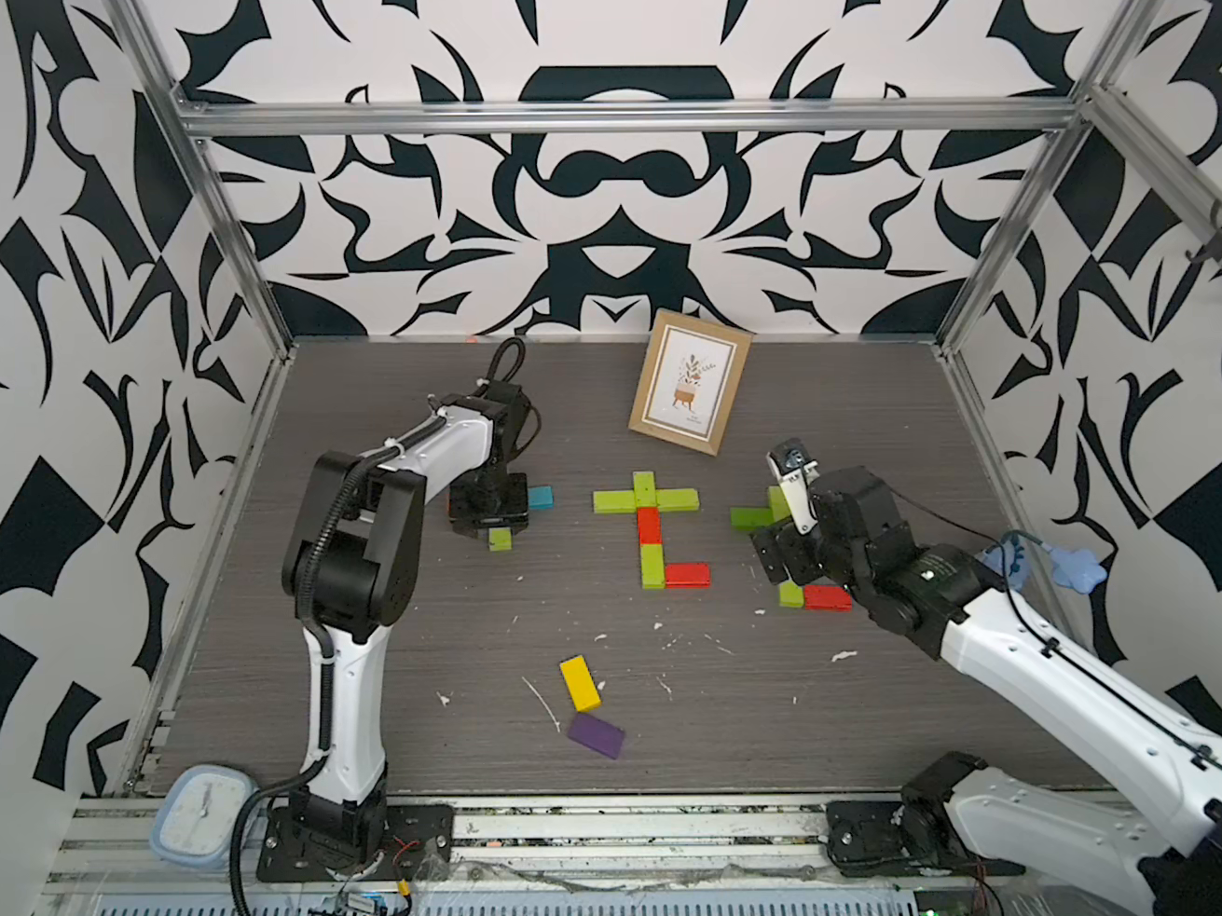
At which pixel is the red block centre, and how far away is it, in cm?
(649, 524), 99.8 cm
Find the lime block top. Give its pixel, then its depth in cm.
(604, 502), 101.1 cm
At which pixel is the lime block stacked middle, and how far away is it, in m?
(646, 491), 1.025 m
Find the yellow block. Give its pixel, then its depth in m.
(579, 679), 0.859 m
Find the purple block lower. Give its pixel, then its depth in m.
(592, 731), 0.836 m
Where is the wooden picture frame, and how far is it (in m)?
(691, 375), 1.055 m
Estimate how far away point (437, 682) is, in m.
0.87
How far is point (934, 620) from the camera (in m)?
0.55
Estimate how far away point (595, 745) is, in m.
0.82
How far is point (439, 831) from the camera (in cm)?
75.7
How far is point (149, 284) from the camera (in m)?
0.90
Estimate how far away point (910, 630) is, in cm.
56.0
